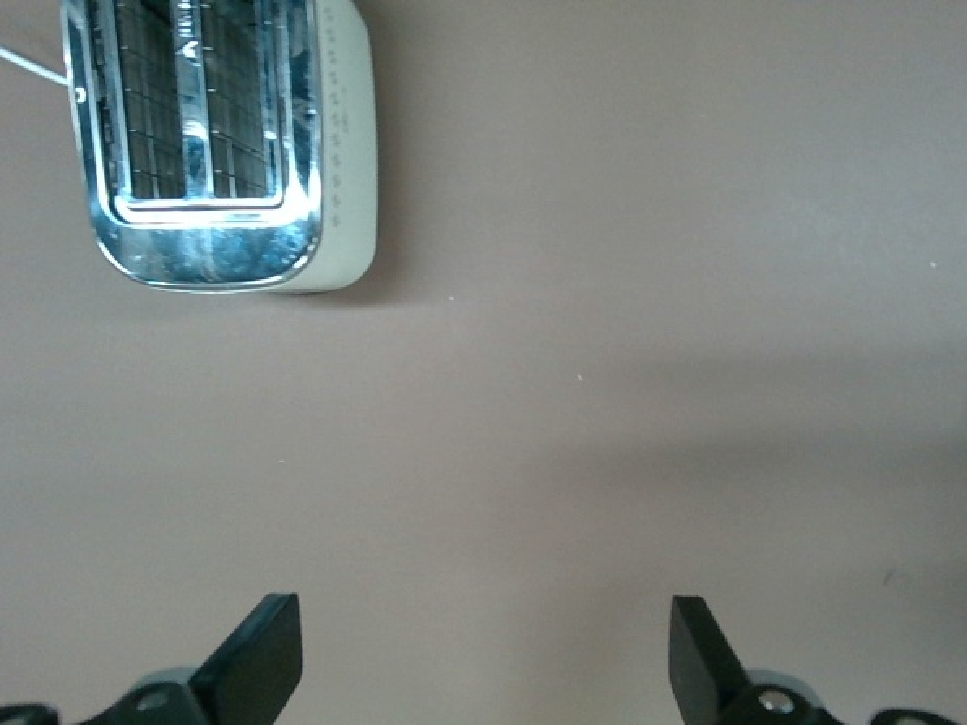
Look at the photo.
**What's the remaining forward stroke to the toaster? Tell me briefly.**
Close to 26.8 centimetres.

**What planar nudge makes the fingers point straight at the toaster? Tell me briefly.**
Just 18.8 centimetres left and 22.7 centimetres up.

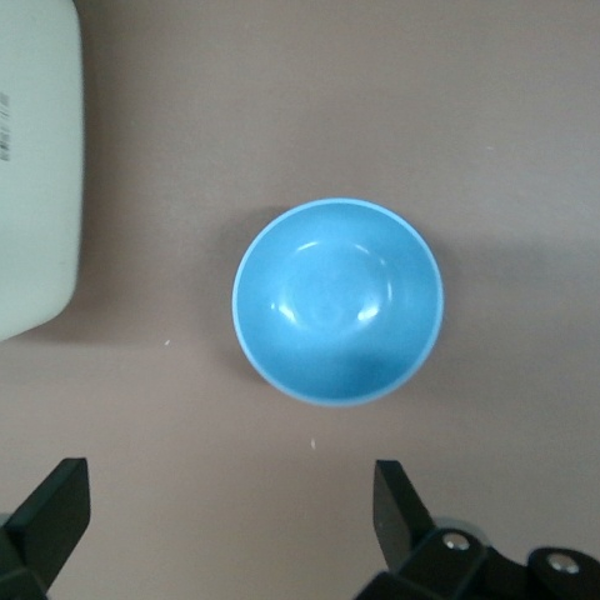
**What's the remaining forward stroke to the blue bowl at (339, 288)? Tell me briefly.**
Close to 18.7 centimetres.

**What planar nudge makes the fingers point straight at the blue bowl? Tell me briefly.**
Just 6.5 centimetres right and 5.8 centimetres up.

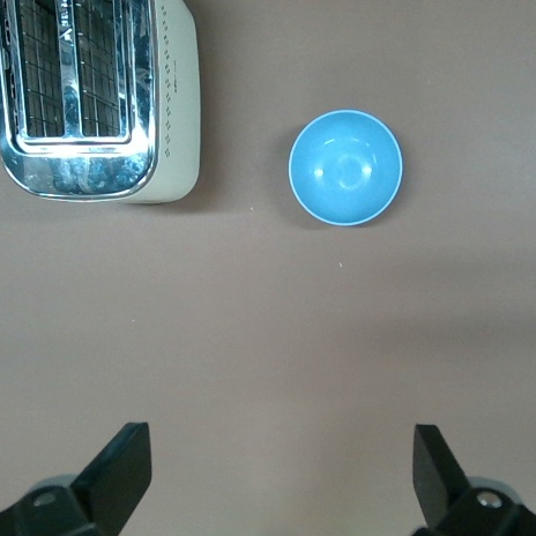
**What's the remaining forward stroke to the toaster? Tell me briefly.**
Close to 28.8 centimetres.

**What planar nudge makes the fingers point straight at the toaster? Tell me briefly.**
Just 19.9 centimetres left and 23.6 centimetres up.

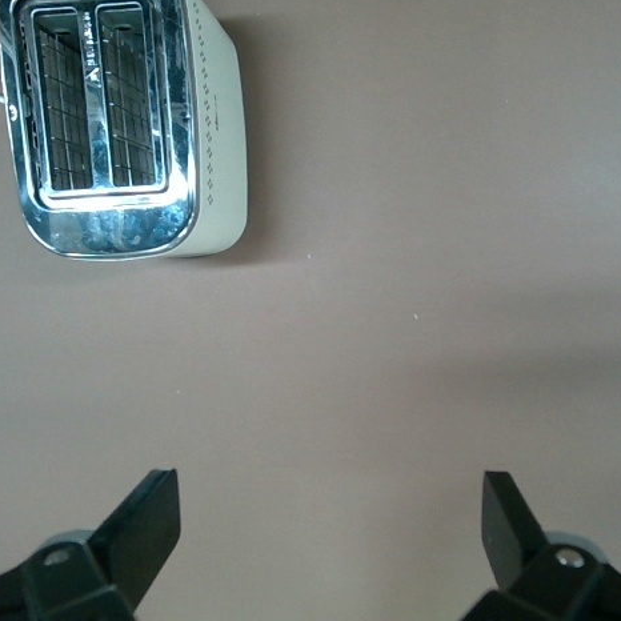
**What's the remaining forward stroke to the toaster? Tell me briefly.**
Close to 29.2 centimetres.

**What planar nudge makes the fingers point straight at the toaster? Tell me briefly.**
Just 19.4 centimetres left and 21.8 centimetres up.

